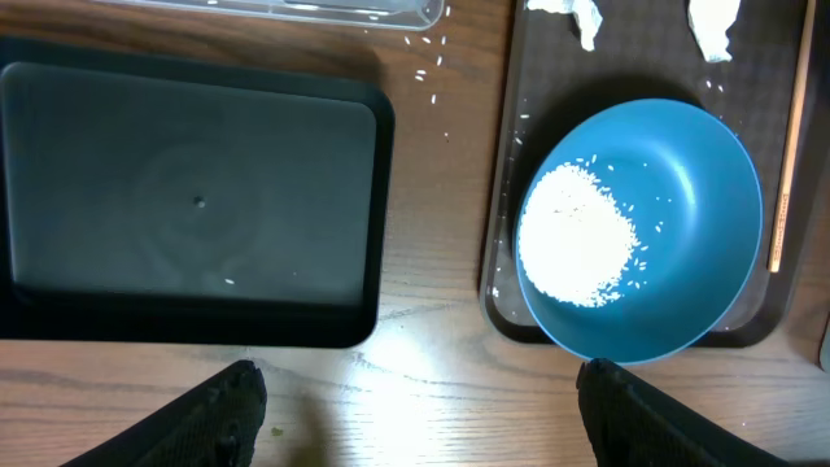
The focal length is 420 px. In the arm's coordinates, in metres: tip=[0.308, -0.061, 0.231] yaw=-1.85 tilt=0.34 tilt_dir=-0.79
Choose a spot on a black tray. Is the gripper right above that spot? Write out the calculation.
Black tray: at (197, 170)
Going straight down, the gripper lands at: (366, 229)
Error right in the image ~ -0.119 m
Error up in the image ~ 0.045 m
Image right, in the arm's axes = (cos(yaw), sin(yaw)) = (cos(-1.85), sin(-1.85)) = (-0.276, -0.961)
Image up, in the arm's axes = (-sin(yaw), cos(yaw)) = (0.961, -0.276)
Move = error right * image right + error up * image up = -0.119 * (-0.276, -0.961) + 0.045 * (0.961, -0.276) = (0.076, 0.102) m
New position = tip + move = (0.308, -0.061) + (0.076, 0.102) = (0.384, 0.041) m
Length of the move = sqrt(0.076**2 + 0.102**2) = 0.127 m
Lined up (within 0.02 m)? 0.127 >= 0.02, so no
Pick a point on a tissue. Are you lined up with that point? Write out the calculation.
Tissue: at (589, 18)
Going straight down, the gripper lands at: (366, 229)
Error right in the image ~ 0.169 m
Error up in the image ~ 0.160 m
Image right, in the arm's axes = (cos(yaw), sin(yaw)) = (cos(-1.85), sin(-1.85)) = (-0.276, -0.961)
Image up, in the arm's axes = (-sin(yaw), cos(yaw)) = (0.961, -0.276)
Move = error right * image right + error up * image up = 0.169 * (-0.276, -0.961) + 0.160 * (0.961, -0.276) = (0.107, -0.207) m
New position = tip + move = (0.308, -0.061) + (0.107, -0.207) = (0.415, -0.268) m
Length of the move = sqrt(0.107**2 + (-0.207)**2) = 0.233 m
Lined up (within 0.02 m)? 0.233 >= 0.02, so no
